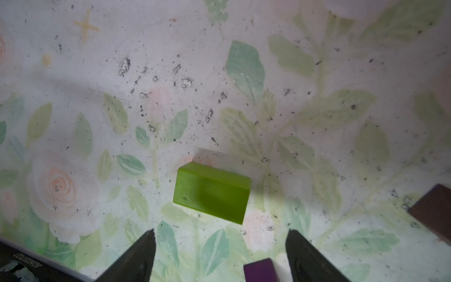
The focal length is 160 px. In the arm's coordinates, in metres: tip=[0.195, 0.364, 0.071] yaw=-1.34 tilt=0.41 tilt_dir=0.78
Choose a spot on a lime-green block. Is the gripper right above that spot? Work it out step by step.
Lime-green block: pixel (211, 193)
Where the gripper would land: (228, 212)
Gap right in the picture ~ -0.013 m
Gap up in the picture ~ 0.013 m
Picture right, in the arm's axes = (cos(yaw), sin(yaw)) = (cos(-1.34), sin(-1.34)) = (0.229, -0.973)
Picture up, in the arm's axes = (-sin(yaw), cos(yaw)) = (0.973, 0.229)
Move = gap right * picture right + gap up * picture up = -0.013 * (0.229, -0.973) + 0.013 * (0.973, 0.229) = (0.010, 0.016) m
New position = tip + move = (0.195, 0.364) + (0.010, 0.016) = (0.205, 0.380) m
Length of the move = sqrt(0.010**2 + 0.016**2) = 0.019 m
Lined up (within 0.02 m)? 0.019 < 0.02, so yes
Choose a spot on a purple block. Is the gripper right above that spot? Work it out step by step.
Purple block: pixel (259, 271)
Where the gripper would land: (228, 212)
Gap right in the picture ~ 0.026 m
Gap up in the picture ~ -0.063 m
Picture right, in the arm's axes = (cos(yaw), sin(yaw)) = (cos(-1.34), sin(-1.34)) = (0.229, -0.973)
Picture up, in the arm's axes = (-sin(yaw), cos(yaw)) = (0.973, 0.229)
Move = gap right * picture right + gap up * picture up = 0.026 * (0.229, -0.973) + (-0.063) * (0.973, 0.229) = (-0.055, -0.040) m
New position = tip + move = (0.195, 0.364) + (-0.055, -0.040) = (0.140, 0.324) m
Length of the move = sqrt((-0.055)**2 + (-0.040)**2) = 0.068 m
Lined up (within 0.02 m)? 0.068 >= 0.02, so no
